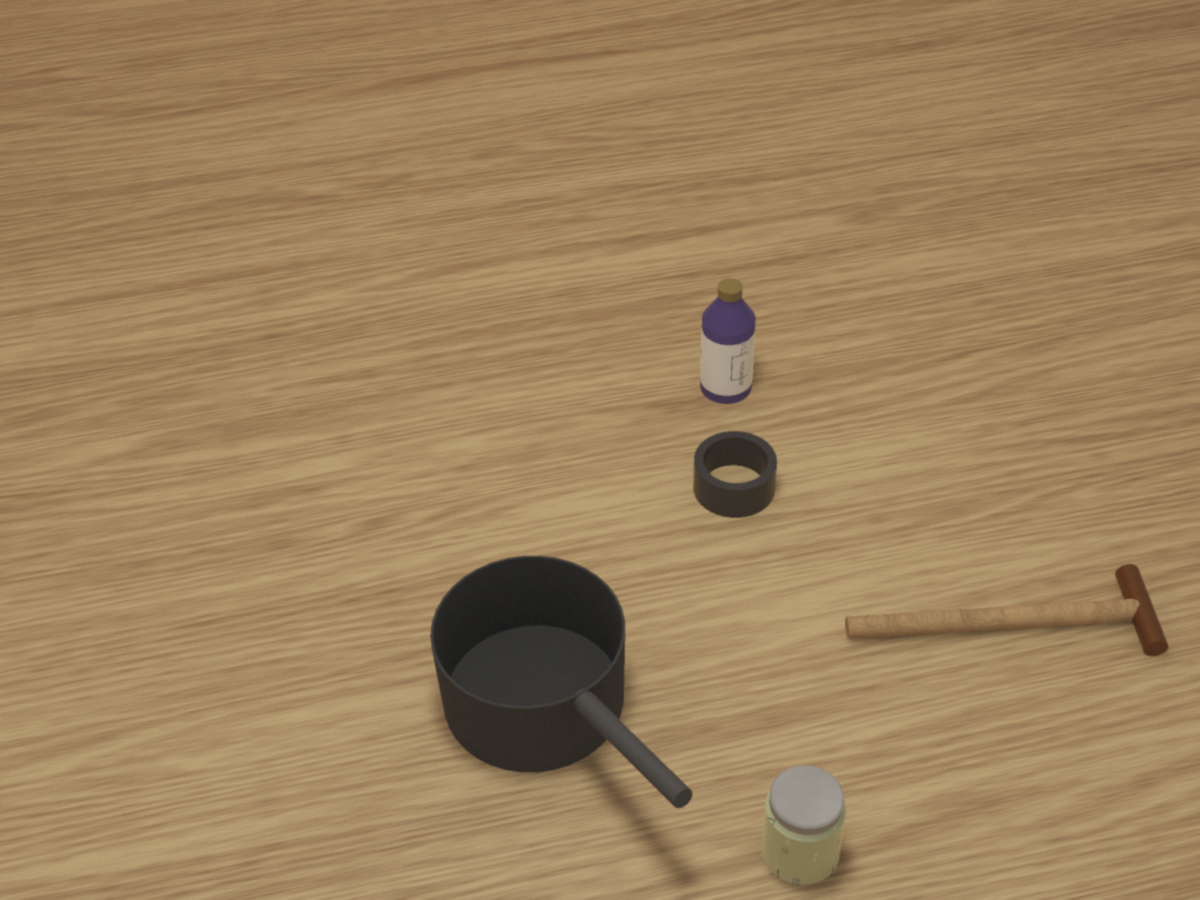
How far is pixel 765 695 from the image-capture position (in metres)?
1.74

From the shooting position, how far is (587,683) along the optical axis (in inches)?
69.07

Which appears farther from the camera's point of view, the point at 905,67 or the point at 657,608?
the point at 905,67

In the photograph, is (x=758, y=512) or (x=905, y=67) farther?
(x=905, y=67)

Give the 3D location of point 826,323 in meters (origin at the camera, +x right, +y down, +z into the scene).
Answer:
(0.302, -0.168, 2.171)

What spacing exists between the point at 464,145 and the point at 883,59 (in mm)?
699

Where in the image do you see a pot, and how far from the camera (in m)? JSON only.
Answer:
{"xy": [538, 659], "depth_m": 1.779}

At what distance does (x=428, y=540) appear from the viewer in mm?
1912

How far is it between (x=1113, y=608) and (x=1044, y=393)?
1.223ft

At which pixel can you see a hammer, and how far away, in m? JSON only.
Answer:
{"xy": [1028, 616], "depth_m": 1.782}

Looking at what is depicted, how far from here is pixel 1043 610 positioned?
1784mm

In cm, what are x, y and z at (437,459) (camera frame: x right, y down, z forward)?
(-20.0, 1.2, 200.7)

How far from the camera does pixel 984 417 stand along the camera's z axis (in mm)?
2037

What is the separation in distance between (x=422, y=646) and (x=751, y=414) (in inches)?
20.85

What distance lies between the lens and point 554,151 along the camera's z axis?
2.47 metres

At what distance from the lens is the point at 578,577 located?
5.697ft

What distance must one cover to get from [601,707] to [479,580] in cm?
22.5

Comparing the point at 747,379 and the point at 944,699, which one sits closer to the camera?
the point at 944,699

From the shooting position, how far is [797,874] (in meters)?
1.56
